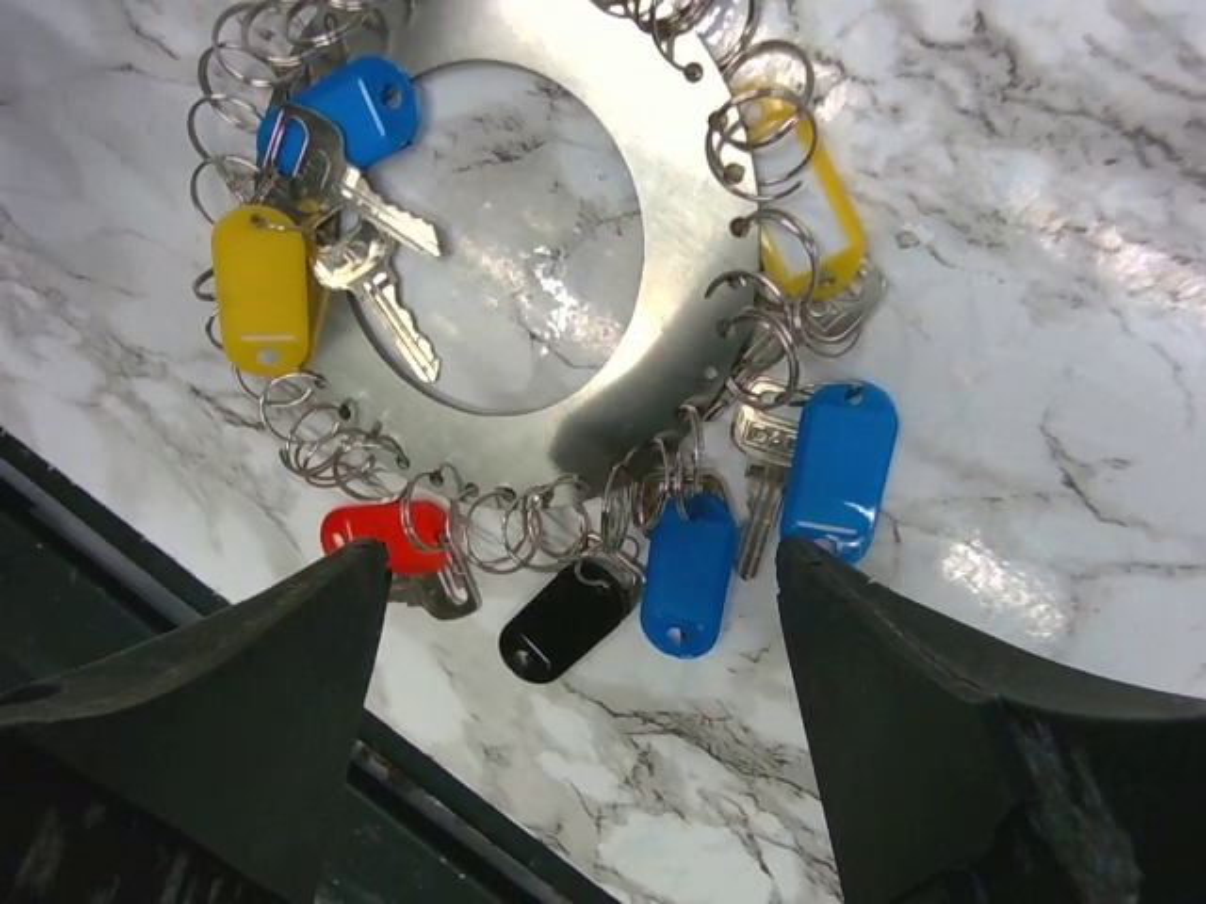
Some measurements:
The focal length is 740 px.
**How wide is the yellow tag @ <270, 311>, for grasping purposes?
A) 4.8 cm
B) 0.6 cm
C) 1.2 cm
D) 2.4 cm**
D) 2.4 cm

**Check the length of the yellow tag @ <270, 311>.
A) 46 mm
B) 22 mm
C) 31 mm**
A) 46 mm

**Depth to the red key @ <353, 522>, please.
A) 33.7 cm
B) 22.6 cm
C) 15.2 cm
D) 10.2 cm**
B) 22.6 cm

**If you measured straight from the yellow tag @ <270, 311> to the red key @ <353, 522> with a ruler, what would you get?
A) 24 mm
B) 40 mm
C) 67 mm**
C) 67 mm

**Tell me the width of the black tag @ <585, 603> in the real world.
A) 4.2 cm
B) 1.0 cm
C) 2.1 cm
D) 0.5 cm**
C) 2.1 cm

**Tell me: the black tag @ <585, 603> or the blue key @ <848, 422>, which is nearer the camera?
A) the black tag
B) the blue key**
B) the blue key

